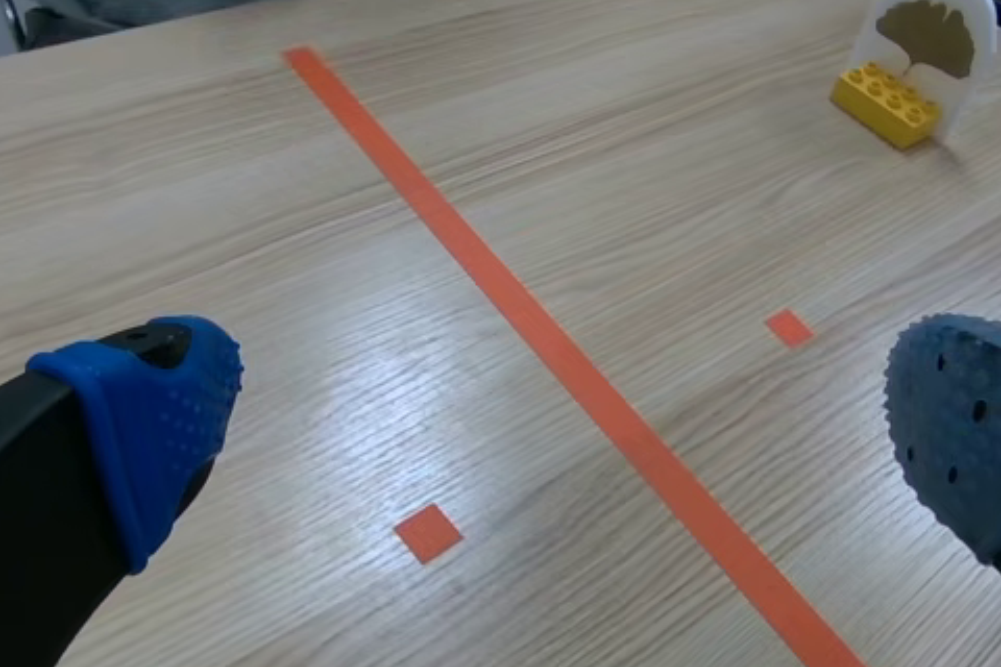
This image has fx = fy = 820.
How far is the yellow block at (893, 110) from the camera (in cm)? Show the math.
Physical size ≈ 6.9 cm
Endpoints: (843, 75), (932, 137)
Apparent size = √((932 − 843)² + (137 − 75)²) = 108 px
Depth = focal length × physical size / apparent size = 820 × 6.9 / 108 = 52.4 cm
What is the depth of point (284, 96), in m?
0.476
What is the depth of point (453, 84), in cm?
50.4
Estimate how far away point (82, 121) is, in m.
0.442
